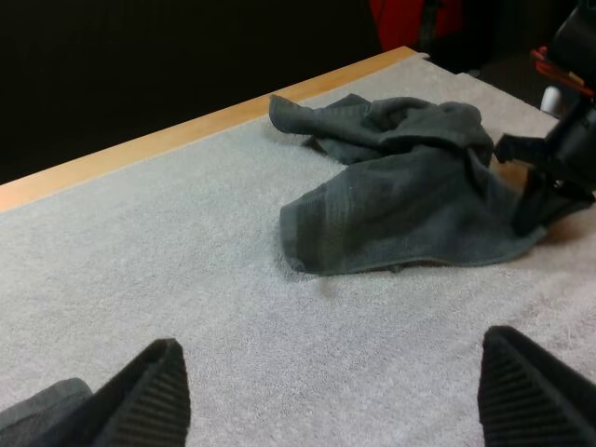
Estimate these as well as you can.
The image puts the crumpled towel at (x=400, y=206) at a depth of 56.5 centimetres.
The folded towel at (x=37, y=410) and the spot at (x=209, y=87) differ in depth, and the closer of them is the folded towel at (x=37, y=410).
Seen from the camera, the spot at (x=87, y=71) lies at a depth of 90.3 centimetres.
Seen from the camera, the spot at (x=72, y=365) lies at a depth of 49.7 centimetres.
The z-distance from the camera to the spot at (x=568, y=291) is 54.2 centimetres.
